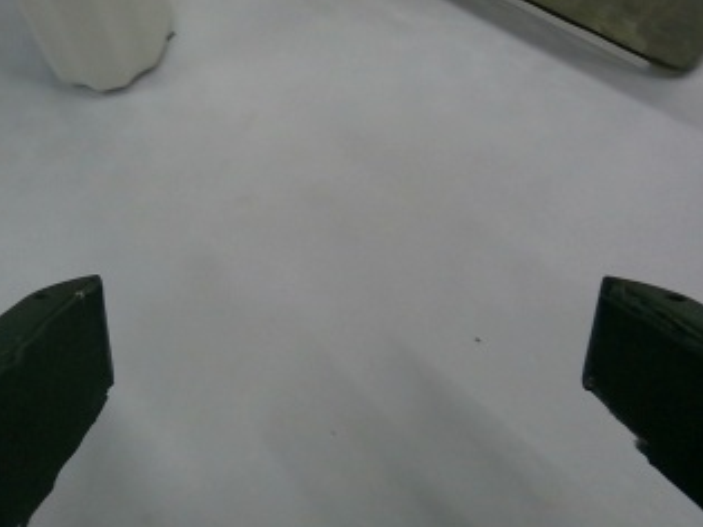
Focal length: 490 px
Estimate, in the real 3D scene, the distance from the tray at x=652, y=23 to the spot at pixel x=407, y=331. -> approx. 15.2 centimetres
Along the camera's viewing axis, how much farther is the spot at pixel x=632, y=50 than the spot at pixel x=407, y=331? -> approx. 5.8 centimetres
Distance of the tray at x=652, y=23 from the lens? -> approx. 19.1 centimetres
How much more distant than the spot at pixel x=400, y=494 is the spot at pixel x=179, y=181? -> approx. 4.4 centimetres
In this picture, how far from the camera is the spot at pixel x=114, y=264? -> approx. 14.9 centimetres
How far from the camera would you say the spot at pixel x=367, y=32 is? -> approx. 21.0 centimetres
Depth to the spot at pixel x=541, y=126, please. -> approx. 18.6 centimetres
